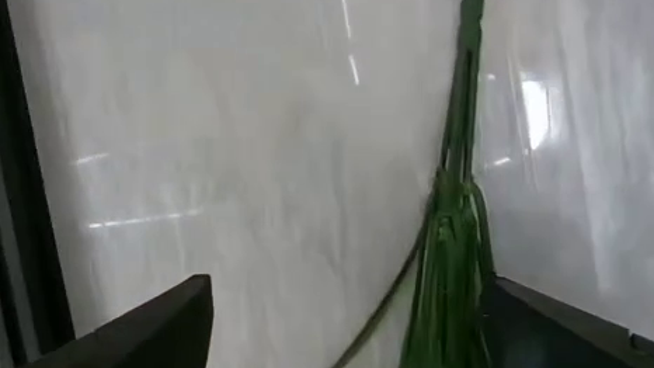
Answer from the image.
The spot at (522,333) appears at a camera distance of 3 in.
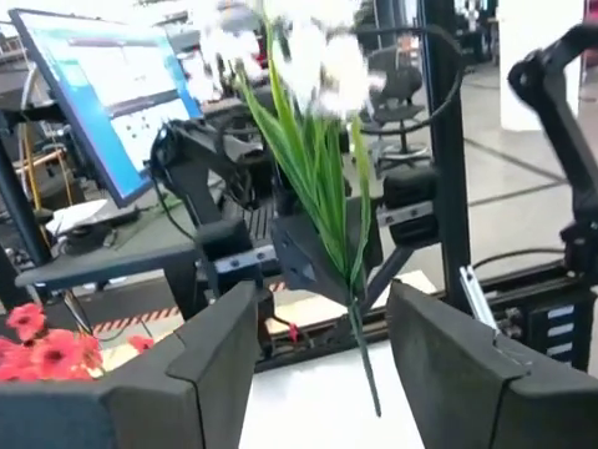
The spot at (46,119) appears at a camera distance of 38 in.
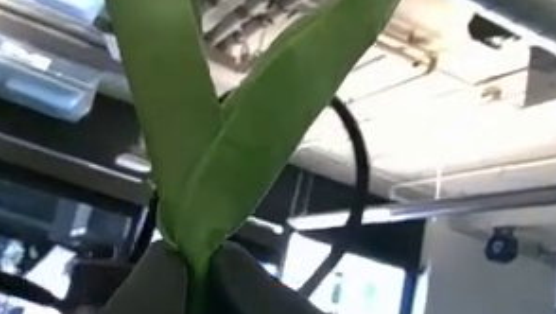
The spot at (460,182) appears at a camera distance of 175 in.
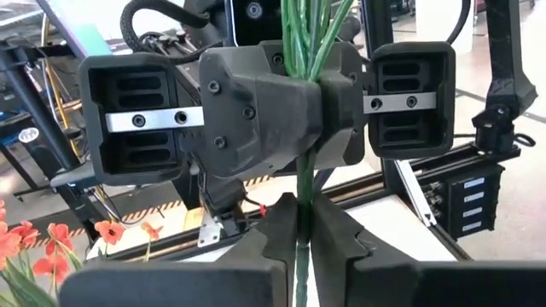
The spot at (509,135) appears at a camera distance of 23 in.
